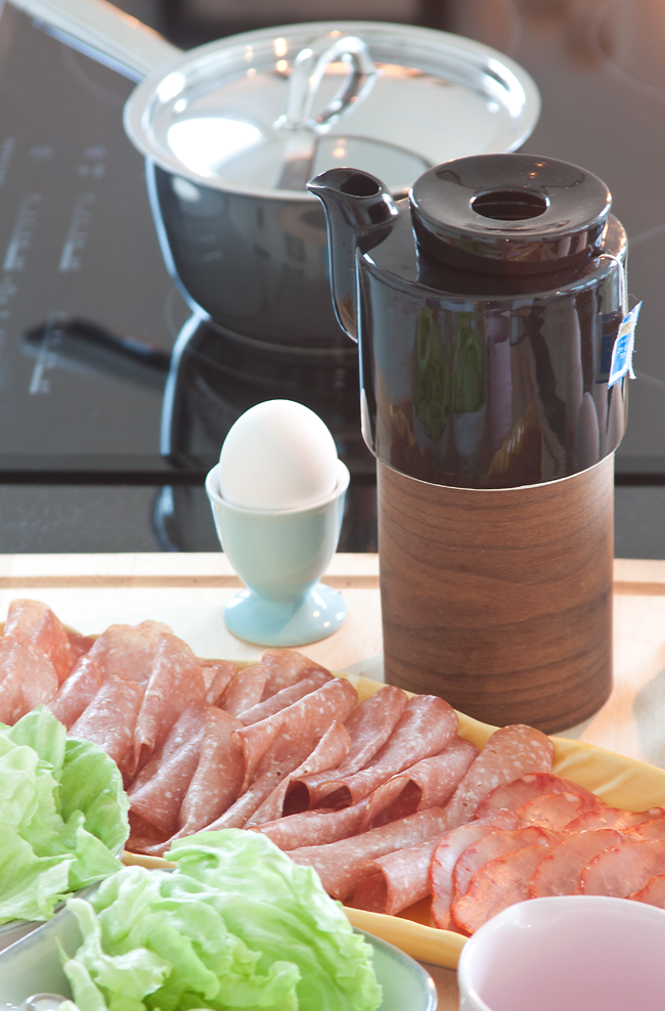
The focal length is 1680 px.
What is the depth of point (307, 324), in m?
0.784
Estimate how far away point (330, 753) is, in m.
0.562
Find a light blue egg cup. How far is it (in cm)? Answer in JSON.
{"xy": [281, 567], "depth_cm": 64.0}
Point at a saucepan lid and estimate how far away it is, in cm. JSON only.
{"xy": [330, 104], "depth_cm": 80.2}
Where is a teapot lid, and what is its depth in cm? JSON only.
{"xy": [511, 214], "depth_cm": 54.0}
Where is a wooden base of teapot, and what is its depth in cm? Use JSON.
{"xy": [500, 595], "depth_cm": 57.1}
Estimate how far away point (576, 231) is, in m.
0.518
